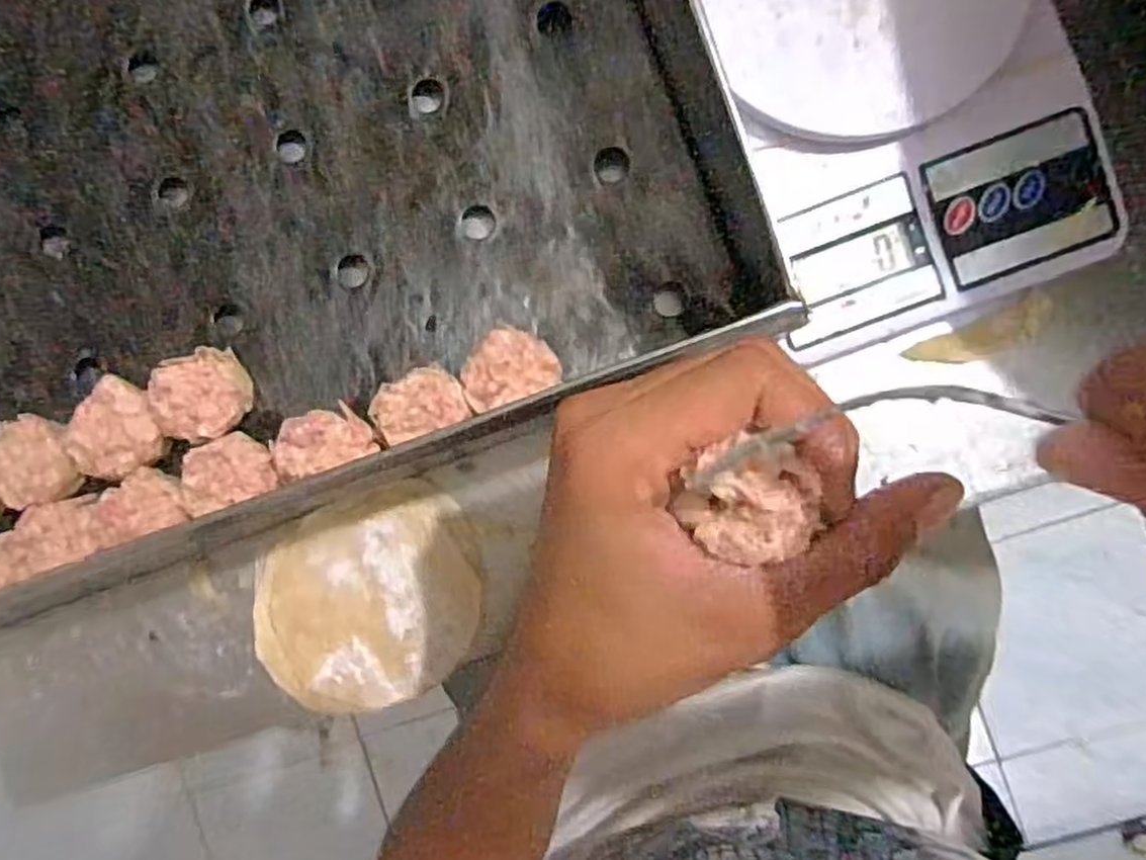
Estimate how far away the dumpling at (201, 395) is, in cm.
33.6
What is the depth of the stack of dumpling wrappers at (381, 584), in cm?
35.3
